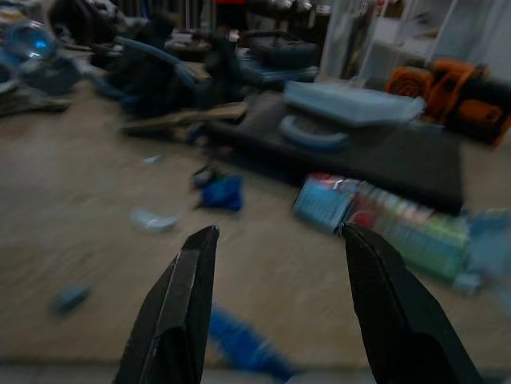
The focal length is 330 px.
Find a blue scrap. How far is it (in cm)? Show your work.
Location: (239, 340)
Edges: (230, 365), (258, 333)
Span in pixels = √((258 − 230)² + (365 − 333)²) = 43 px
Actual span ≈ 2.5 cm
Depth = focal length × actual span ÷ span in pixels = 330 × 2.5 ÷ 43 = 19.2 cm
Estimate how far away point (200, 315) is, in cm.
8.1
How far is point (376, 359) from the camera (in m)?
0.08
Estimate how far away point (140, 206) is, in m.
0.30
